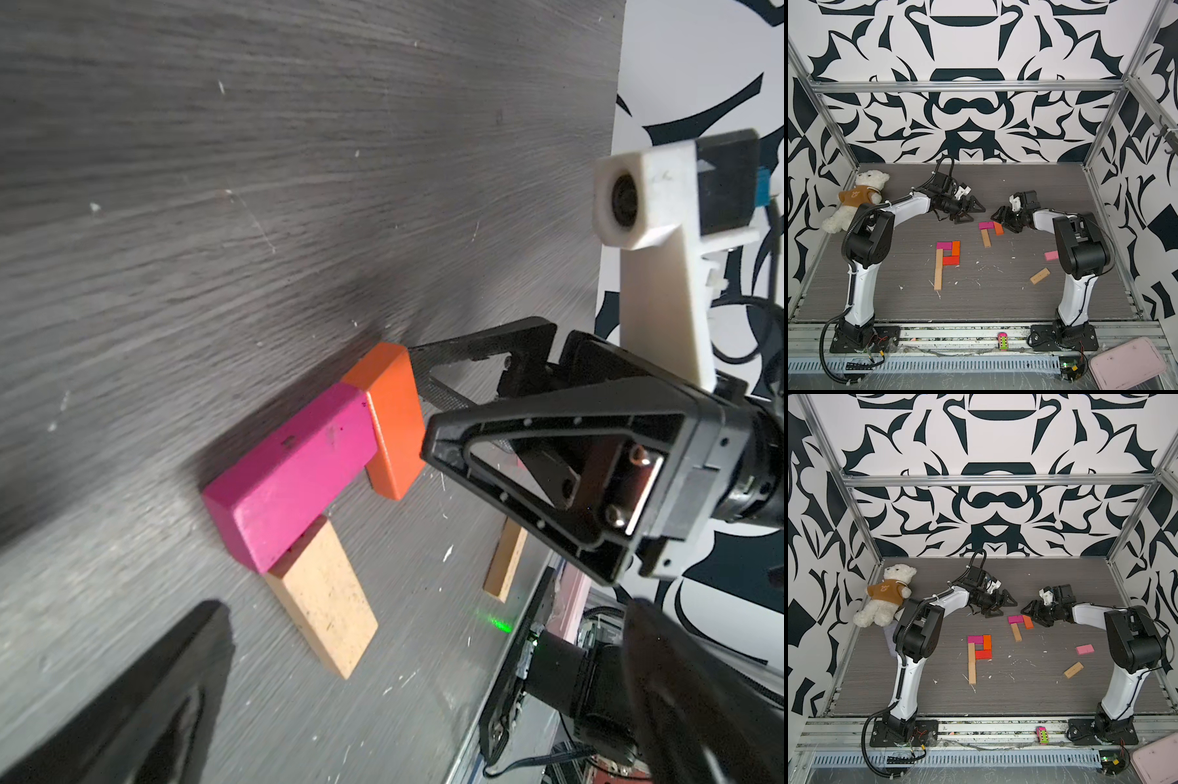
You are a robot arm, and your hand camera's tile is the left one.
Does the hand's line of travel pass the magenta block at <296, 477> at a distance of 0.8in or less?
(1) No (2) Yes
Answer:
(1) No
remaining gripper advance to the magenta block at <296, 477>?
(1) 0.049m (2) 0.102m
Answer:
(1) 0.049m
